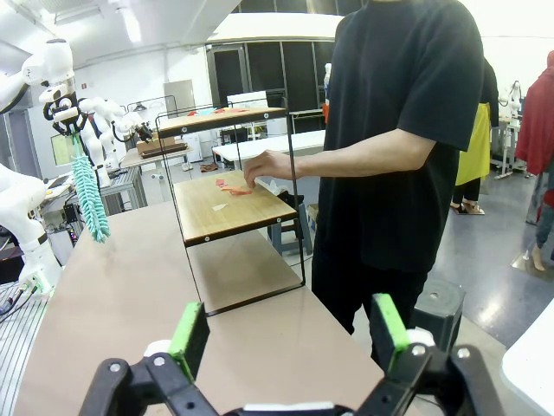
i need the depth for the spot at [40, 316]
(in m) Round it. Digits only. 0.77
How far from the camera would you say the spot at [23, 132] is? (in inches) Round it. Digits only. 178
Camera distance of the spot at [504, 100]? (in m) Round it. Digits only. 2.99
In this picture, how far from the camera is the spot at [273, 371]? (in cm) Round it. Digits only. 42
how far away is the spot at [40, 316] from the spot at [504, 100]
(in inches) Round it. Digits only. 183
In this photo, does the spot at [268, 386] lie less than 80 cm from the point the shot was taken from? yes
